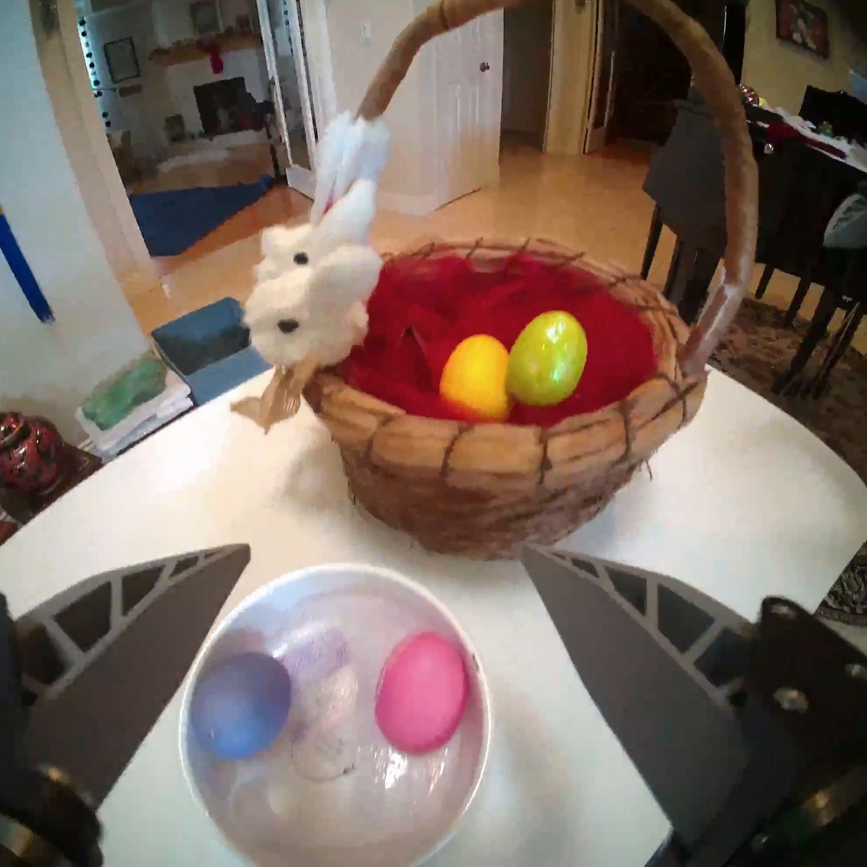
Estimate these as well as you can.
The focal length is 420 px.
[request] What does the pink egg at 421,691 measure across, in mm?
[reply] 39mm
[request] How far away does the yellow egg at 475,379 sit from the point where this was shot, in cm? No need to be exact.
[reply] 21cm
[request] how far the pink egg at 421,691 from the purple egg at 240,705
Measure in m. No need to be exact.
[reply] 0.08m
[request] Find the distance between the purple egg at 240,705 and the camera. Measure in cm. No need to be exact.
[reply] 17cm
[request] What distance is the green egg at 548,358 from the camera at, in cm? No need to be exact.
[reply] 19cm
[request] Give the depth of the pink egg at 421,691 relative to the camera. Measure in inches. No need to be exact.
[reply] 7in
